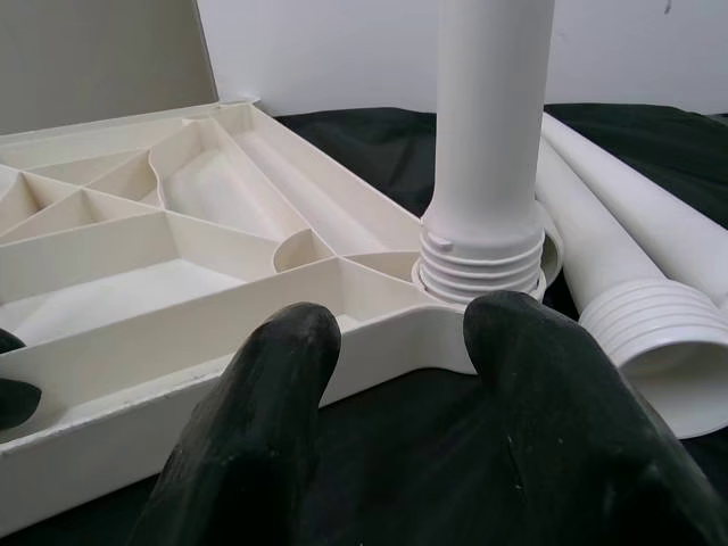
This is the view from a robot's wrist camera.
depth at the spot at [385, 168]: 365 millimetres
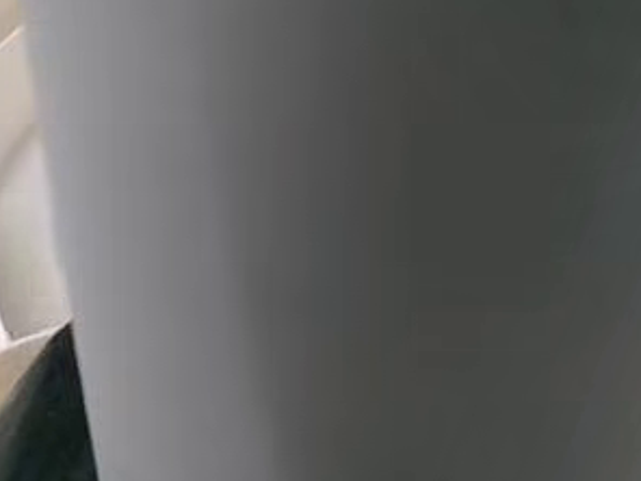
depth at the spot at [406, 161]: 47 millimetres
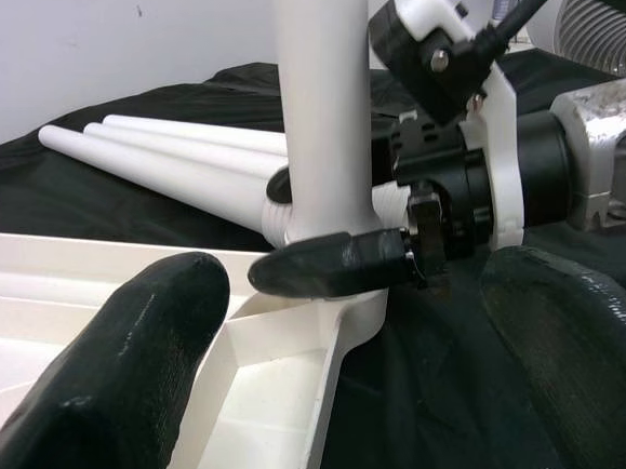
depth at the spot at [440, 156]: 167 millimetres
